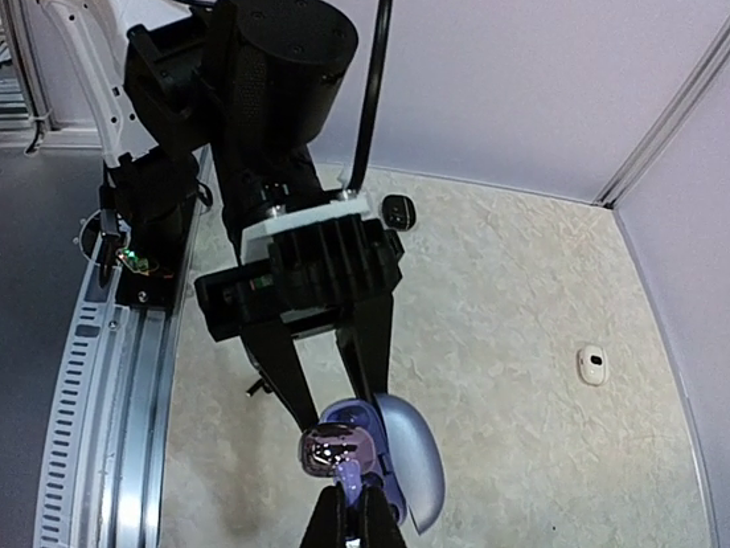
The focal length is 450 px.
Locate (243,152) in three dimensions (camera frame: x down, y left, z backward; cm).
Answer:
(-6.3, 6.3, -22.4)

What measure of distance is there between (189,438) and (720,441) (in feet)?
2.350

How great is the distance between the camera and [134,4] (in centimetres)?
23.6

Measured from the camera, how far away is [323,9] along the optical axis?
194mm

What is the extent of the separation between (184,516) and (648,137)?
0.890m

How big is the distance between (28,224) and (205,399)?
1.127 feet

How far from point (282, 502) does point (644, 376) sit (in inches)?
20.80

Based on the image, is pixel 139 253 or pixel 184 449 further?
pixel 139 253

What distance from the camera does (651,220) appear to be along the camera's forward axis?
69.9cm

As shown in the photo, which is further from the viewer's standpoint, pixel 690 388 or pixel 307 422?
pixel 690 388

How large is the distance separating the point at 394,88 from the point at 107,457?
0.581 metres

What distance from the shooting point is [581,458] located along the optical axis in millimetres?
478

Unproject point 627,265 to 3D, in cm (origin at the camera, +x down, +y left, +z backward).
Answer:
(-1.4, -45.4, -69.1)

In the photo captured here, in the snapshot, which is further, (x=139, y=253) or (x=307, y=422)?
(x=139, y=253)

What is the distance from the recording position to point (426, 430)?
0.172m

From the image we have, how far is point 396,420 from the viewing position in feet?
0.566

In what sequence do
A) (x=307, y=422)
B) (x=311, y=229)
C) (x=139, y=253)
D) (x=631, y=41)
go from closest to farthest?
(x=311, y=229)
(x=307, y=422)
(x=139, y=253)
(x=631, y=41)

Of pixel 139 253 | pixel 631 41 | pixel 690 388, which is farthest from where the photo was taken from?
pixel 690 388

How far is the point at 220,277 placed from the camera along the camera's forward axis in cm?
19.8

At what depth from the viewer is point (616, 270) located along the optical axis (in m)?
0.676

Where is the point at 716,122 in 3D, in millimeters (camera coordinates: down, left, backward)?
(-240, -566, -545)

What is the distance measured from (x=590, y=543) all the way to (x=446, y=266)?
39.9 cm

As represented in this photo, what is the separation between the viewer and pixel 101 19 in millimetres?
252
